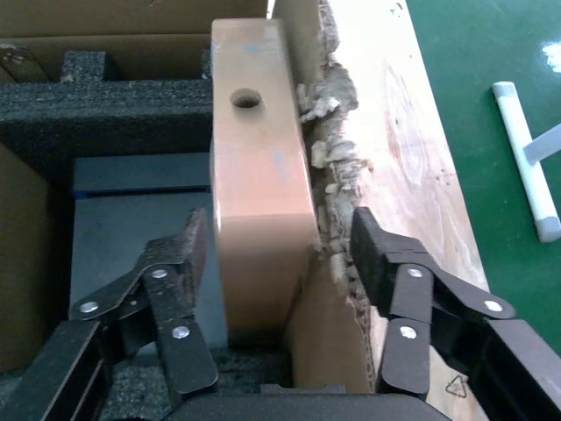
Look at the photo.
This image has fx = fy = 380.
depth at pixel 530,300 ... 1.25 metres
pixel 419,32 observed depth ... 1.41 metres
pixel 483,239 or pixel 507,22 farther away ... Pixel 507,22
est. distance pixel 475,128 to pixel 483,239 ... 0.39 metres
